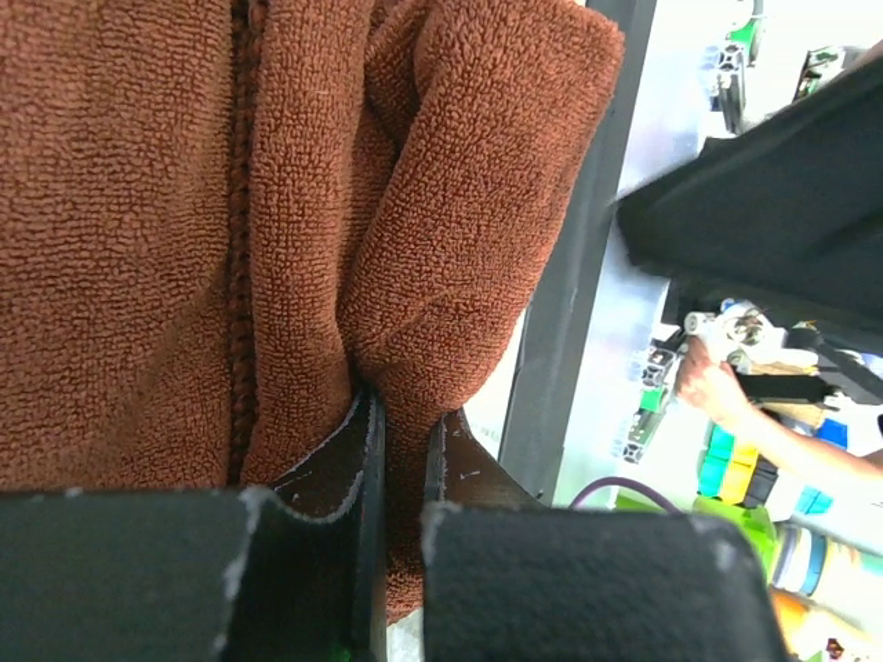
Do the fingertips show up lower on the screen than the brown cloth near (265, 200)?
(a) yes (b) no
(a)
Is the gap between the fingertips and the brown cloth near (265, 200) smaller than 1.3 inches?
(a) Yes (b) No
(b)
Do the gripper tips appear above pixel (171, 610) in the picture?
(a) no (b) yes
(b)
